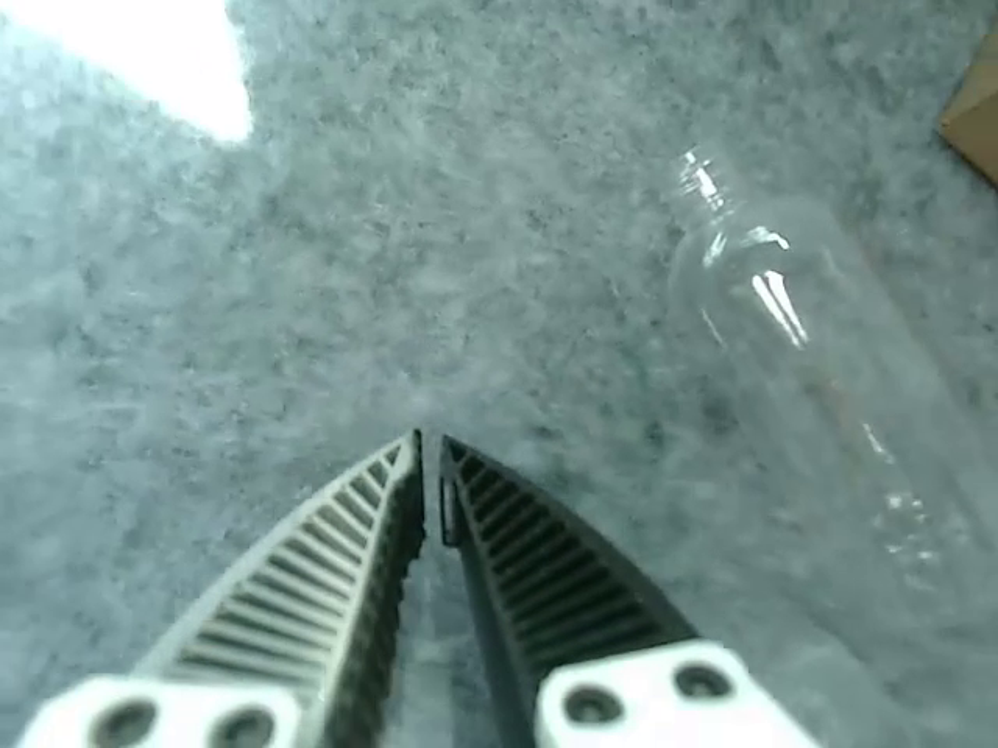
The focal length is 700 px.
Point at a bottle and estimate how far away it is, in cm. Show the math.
Position in the image: (878, 518)
Edges: (734, 171), (927, 623)
Span in pixels = sqrt((927 - 734)^2 + (623 - 171)^2) = 491 px
True span ≈ 11.3 cm
Distance from the camera = focal length * true span / span in pixels = 700 * 11.3 / 491 = 16.1 cm
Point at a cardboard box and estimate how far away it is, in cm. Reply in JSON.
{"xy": [969, 123], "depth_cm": 17.6}
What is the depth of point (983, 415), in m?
0.172
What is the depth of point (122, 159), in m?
0.144
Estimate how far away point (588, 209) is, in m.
0.162
